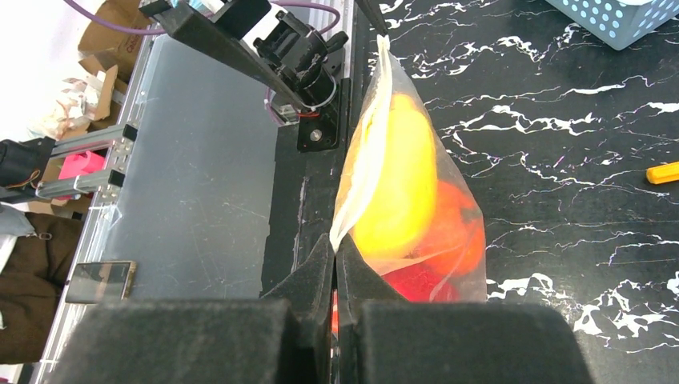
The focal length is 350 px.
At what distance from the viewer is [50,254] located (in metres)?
0.887

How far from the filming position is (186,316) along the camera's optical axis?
3.4 centimetres

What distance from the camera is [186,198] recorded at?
62.4 centimetres

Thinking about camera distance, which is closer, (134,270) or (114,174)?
(134,270)

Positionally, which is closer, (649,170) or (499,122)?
(649,170)

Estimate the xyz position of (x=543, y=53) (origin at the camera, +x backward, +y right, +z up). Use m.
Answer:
(-0.444, 0.263, 0.184)

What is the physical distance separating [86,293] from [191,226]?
249 mm

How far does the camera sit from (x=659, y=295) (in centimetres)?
32.0

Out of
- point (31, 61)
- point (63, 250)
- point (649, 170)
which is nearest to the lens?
point (649, 170)

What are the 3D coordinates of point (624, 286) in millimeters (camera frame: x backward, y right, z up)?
(-333, 276, -88)

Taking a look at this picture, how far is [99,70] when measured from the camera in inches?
82.31

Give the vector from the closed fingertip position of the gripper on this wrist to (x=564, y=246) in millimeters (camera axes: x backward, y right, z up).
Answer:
(-215, 239, -34)

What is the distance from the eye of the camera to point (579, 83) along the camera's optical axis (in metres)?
0.413

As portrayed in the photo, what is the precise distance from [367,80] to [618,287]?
415mm

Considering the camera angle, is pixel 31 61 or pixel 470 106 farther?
pixel 31 61

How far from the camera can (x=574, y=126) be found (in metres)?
0.399

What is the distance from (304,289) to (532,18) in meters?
0.537

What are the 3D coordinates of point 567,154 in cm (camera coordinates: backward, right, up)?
(-39.3, 25.9, 4.7)

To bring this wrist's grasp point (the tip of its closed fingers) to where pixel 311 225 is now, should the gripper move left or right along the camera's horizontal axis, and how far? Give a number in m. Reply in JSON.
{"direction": "left", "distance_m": 0.040}

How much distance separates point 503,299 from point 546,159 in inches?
6.65

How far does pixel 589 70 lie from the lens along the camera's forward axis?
414mm

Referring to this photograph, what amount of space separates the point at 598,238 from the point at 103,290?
0.748m

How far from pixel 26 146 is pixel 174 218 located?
509mm

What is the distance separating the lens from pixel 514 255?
0.381 metres

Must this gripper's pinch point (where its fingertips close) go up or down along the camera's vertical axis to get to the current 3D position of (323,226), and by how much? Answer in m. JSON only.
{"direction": "down", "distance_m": 0.025}

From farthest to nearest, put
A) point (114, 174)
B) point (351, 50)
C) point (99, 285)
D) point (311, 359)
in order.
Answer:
point (114, 174)
point (99, 285)
point (351, 50)
point (311, 359)

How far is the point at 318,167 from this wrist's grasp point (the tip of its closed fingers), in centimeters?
38.5
